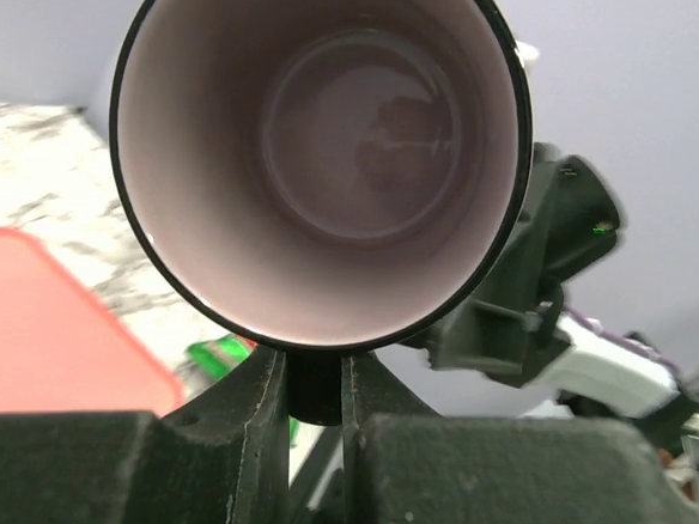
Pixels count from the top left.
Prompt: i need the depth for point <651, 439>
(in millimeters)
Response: 444 mm

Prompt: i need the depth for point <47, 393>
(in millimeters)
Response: 460 mm

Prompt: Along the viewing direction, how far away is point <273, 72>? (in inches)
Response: 5.3 in

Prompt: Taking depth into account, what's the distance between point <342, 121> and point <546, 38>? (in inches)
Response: 25.2 in

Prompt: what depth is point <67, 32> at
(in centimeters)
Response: 71.5 cm

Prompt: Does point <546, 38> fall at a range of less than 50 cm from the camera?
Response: no

